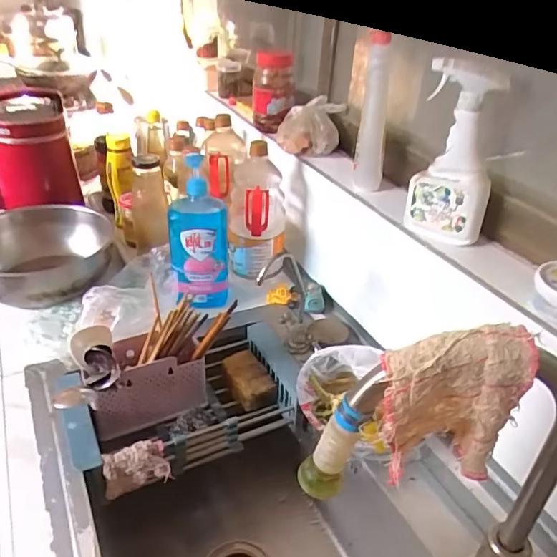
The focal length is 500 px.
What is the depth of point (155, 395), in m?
0.791
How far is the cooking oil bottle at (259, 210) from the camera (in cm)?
101.4
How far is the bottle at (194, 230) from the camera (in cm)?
92.9
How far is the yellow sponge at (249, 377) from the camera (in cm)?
90.5
